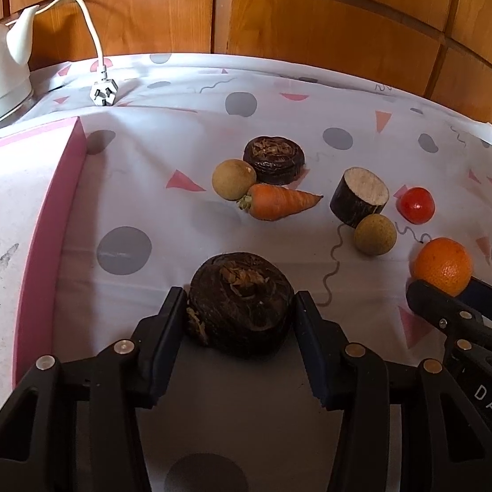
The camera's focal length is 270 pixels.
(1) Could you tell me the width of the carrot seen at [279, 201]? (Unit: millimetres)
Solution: 18 mm
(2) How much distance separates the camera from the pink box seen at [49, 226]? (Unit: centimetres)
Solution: 11.2 cm
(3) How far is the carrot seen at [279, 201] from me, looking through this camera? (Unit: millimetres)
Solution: 156 mm
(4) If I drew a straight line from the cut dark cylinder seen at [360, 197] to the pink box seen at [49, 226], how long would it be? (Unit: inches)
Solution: 6.8 in
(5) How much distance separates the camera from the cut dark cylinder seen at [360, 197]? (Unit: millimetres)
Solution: 154 mm
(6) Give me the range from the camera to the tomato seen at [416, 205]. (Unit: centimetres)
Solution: 17.1 cm
